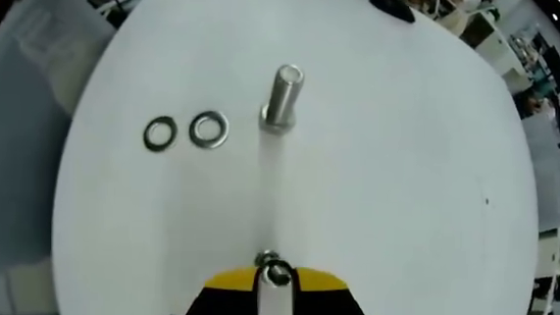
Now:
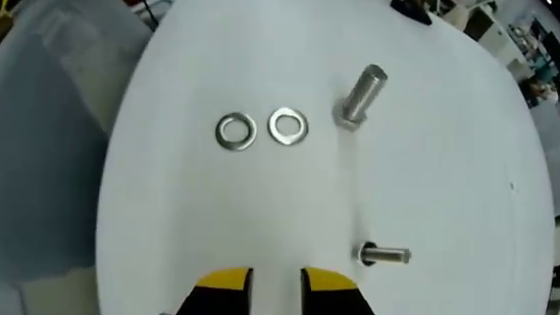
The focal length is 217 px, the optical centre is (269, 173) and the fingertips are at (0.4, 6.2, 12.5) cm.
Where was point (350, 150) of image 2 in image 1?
[275, 155]
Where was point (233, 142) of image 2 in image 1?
[157, 144]
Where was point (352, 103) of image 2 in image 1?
[273, 107]
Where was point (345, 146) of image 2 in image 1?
[268, 151]
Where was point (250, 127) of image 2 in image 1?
[173, 131]
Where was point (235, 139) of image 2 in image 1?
[159, 142]
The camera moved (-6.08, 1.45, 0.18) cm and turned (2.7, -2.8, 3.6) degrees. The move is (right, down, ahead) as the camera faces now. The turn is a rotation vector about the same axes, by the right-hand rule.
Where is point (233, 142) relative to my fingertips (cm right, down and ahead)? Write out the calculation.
Match in image 1: (157, 144)
Lens distortion: too large to triangulate
Depth ≈ 17.5 cm
Right of the camera = (x - centre x) * depth / focal length = (233 - 269) * 17.5 / 217 = -2.9 cm
Down from the camera = (y - centre y) * depth / focal length = (142 - 173) * 17.5 / 217 = -2.5 cm
Offset = (right, down, depth) - fingertips = (-2.9, -2.5, 17.5) - (0.4, 6.2, 12.5) = (-3.3, -8.7, 5.0) cm
Is that point where the fingertips would close? no
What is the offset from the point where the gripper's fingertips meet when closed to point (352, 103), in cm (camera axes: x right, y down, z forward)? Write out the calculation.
Match in image 1: (273, 107)
Lens distortion: too large to triangulate
Depth ≈ 16.4 cm
Right of the camera ≈ 6.9 cm
Down from the camera ≈ -5.9 cm
Offset = (right, down, depth) - fingertips = (6.9, -5.9, 16.4) - (0.4, 6.2, 12.5) = (6.5, -12.1, 3.9) cm
Is that point where the fingertips would close? no
